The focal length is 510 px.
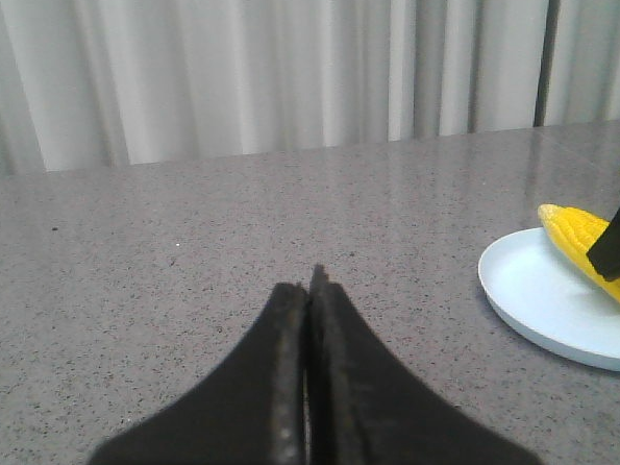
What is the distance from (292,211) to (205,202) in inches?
4.66

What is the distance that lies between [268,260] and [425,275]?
155 mm

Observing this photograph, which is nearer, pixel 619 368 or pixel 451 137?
pixel 619 368

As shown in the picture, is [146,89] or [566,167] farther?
[146,89]

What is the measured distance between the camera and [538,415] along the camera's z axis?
33.1 cm

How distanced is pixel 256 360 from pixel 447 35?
78.1cm

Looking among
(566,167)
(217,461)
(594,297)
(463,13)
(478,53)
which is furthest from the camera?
(478,53)

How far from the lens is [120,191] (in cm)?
69.9

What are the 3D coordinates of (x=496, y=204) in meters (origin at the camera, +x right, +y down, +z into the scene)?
(0.216, -0.032, 0.593)

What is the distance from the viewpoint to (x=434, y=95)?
0.812m

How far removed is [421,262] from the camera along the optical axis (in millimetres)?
495

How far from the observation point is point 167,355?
402 millimetres

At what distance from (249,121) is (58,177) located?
0.970ft

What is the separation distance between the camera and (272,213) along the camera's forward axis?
61.1 centimetres

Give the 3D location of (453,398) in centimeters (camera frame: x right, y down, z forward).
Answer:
(9.5, 10.9, 34.6)

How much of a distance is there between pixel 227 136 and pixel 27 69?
0.292 metres

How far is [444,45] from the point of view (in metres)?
0.774

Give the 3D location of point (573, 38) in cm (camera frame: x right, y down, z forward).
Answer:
(40.5, -29.9, 77.6)

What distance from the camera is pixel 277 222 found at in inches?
23.16

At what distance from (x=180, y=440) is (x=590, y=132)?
2.863 feet

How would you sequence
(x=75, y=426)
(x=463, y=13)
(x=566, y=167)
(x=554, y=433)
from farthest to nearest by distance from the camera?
1. (x=463, y=13)
2. (x=566, y=167)
3. (x=75, y=426)
4. (x=554, y=433)

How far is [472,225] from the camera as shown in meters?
0.551

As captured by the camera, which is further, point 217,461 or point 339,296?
point 339,296
